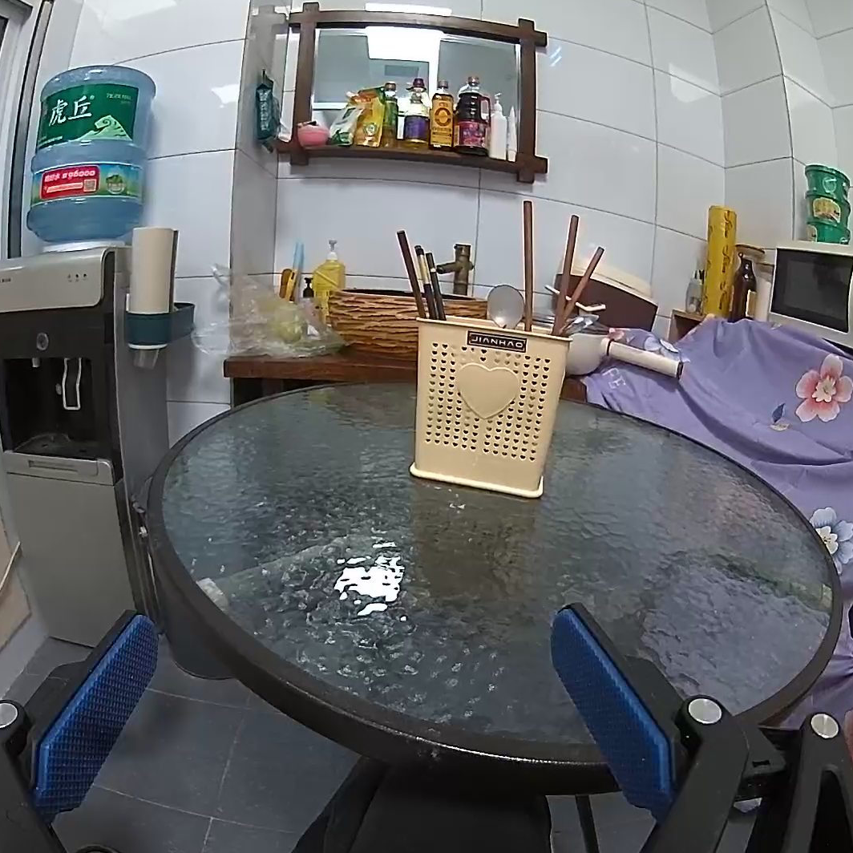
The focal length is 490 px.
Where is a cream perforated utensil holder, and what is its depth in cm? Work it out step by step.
Pixel: (490, 407)
Endpoints: (417, 392), (554, 417)
Span in pixels = sqrt((554 - 417)^2 + (417 - 392)^2) = 139 px
Real span ≈ 12.9 cm
Depth = focal length * real span / span in pixels = 490 * 12.9 / 139 = 45.5 cm
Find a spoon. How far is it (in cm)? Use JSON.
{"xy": [506, 305], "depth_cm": 41.9}
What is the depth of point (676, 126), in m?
1.055
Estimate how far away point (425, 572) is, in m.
0.337
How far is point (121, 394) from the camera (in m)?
0.888
